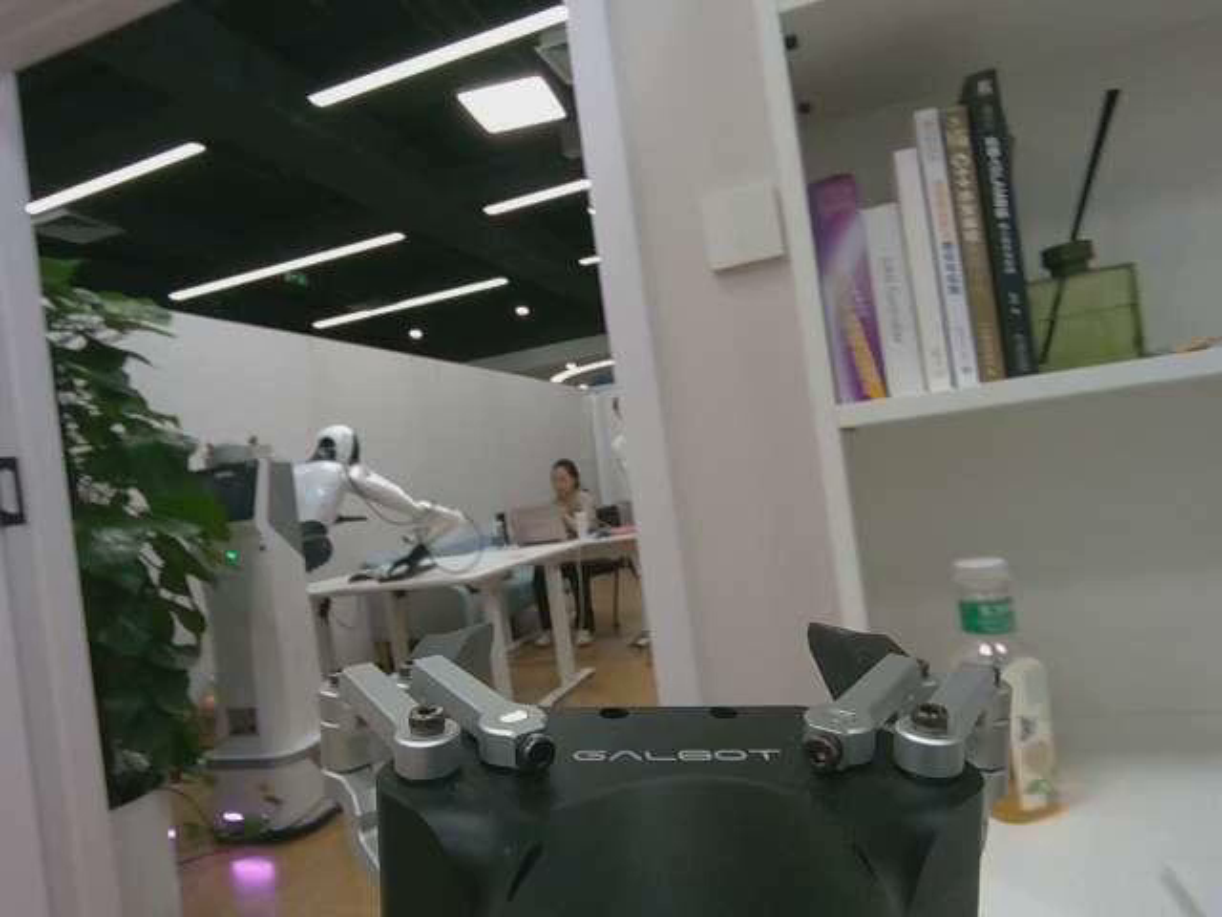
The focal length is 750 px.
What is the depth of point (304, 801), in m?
2.507
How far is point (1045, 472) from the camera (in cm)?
77.9
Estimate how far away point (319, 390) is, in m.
4.504
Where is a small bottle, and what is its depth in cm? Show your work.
Pixel: (982, 577)
Edges: (981, 558), (1035, 818)
Span in pixels = √((1035 - 981)² + (818 - 558)²) = 266 px
Real span ≈ 20.5 cm
Distance = focal length · real span / span in pixels = 750 · 20.5 / 266 = 57.8 cm
